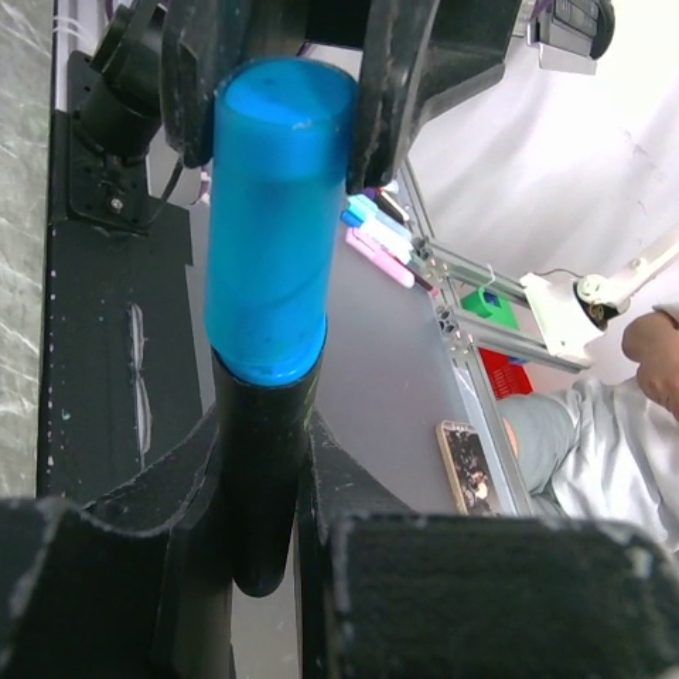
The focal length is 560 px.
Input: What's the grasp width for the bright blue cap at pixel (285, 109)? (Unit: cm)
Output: Roughly 1.5cm
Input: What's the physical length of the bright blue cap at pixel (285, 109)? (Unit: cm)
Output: Roughly 4.1cm
